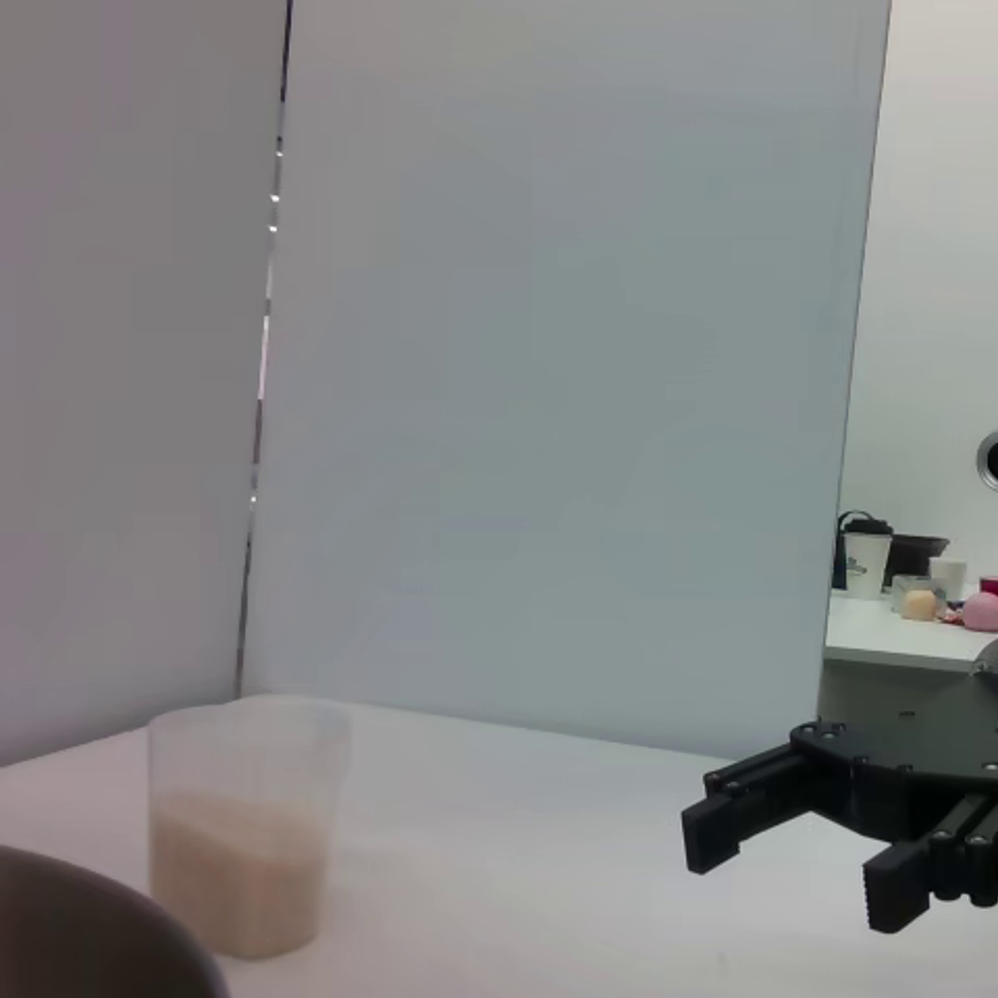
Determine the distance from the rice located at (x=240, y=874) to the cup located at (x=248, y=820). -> Approx. 1.9 cm
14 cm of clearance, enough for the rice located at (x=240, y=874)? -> Yes
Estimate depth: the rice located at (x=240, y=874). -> Approx. 45.7 cm
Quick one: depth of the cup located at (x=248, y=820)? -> Approx. 45.8 cm
